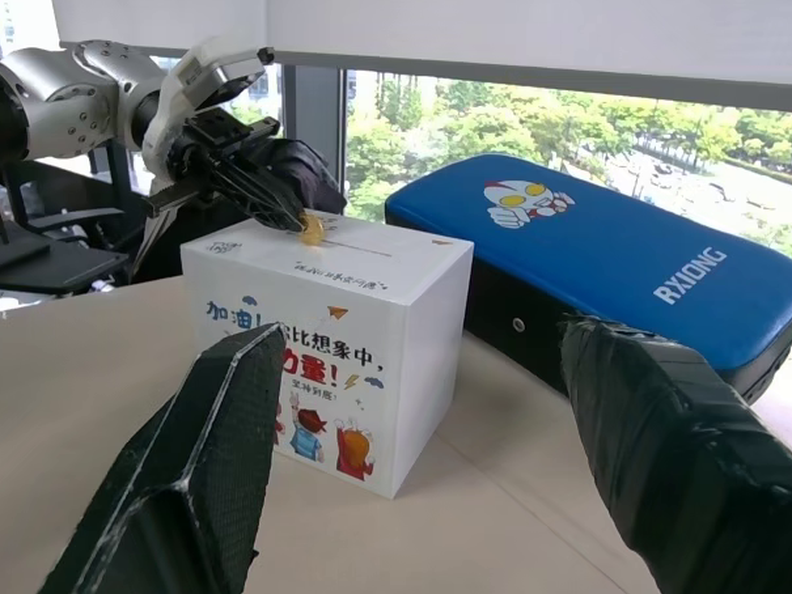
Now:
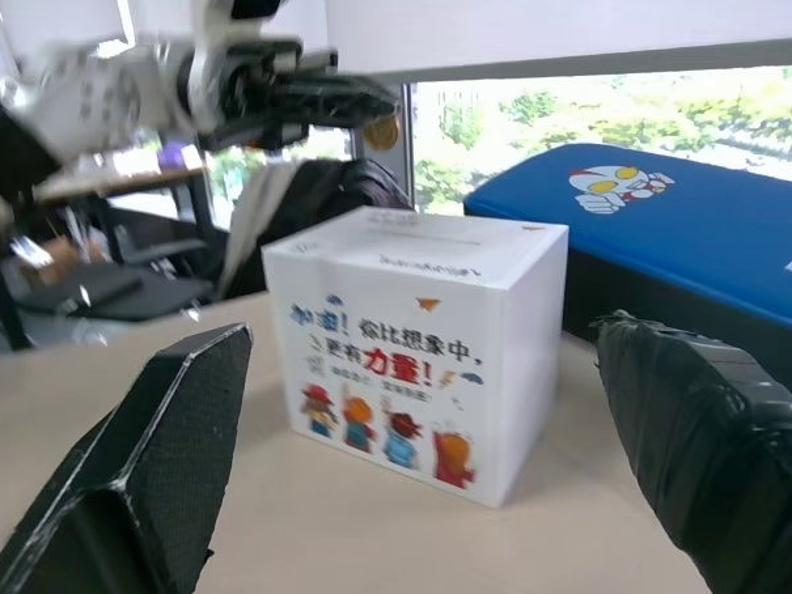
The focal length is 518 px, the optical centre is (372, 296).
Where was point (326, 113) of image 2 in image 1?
moved
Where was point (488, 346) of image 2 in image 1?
[390, 354]
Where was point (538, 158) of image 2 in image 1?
[458, 166]
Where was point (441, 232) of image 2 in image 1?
[356, 240]
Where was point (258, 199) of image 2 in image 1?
hidden
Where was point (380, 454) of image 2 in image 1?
[287, 446]
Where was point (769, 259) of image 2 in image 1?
[642, 283]
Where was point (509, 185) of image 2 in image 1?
[429, 190]
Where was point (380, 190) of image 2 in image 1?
[309, 173]
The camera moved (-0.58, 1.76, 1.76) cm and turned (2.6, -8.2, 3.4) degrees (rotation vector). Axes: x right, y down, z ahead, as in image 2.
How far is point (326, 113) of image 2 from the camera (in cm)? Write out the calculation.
Same point in image 1: it moved, so can't triangulate
Estimated depth ≈ 27.0 cm
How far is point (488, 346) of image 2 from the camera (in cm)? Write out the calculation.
Same point in image 1: (390, 354)
Lens distortion: small
Corrected for the turn = (390, 354) rotated by (-2.6, 8.2, -3.4) degrees = (470, 376)
Parallax in y = 376 - 346 = 30 px
Pixels from centre = 376 - 296 = 80 px
Depth = (focal length · move down - pixels from centre · move ahead) / parallax = (518 · 1.76 - 80 · 1.76) / 30 = (911.68 - 140.8) / 30 = 770.88 / 30 = 25.7 cm
